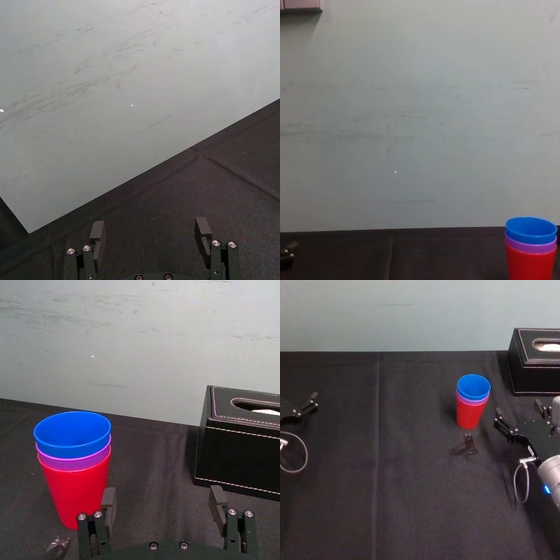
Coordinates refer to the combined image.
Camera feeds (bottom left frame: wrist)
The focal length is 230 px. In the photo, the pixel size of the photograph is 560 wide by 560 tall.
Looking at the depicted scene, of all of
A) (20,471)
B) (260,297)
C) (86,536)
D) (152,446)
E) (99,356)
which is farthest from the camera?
(99,356)

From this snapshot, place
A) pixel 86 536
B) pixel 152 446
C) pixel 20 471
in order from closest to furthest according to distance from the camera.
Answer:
pixel 86 536 < pixel 20 471 < pixel 152 446

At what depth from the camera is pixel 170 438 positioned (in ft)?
1.279

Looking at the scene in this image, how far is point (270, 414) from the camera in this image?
0.876 ft

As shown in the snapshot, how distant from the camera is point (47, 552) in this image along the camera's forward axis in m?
0.204

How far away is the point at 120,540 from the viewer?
218 mm

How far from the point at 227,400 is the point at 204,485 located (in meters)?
0.115

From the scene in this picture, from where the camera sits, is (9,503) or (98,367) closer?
(9,503)

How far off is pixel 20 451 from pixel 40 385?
1.694 feet

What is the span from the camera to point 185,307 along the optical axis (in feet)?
2.008

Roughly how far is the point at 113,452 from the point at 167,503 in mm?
121

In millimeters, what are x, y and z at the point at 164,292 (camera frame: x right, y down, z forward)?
(64, -338, 607)

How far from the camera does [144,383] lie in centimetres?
72.4

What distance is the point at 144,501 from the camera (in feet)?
0.863

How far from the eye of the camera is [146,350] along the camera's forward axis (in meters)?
0.680

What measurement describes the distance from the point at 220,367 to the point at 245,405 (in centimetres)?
38.4

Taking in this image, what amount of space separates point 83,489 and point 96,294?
0.613m

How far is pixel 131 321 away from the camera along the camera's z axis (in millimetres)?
653

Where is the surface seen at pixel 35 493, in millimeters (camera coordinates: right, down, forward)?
(-120, 85, 266)

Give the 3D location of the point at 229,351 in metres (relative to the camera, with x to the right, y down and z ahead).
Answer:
(0.252, -0.191, 0.638)

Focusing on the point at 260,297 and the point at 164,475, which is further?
the point at 260,297

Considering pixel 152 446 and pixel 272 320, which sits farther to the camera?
pixel 272 320

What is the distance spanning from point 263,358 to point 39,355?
0.681 meters
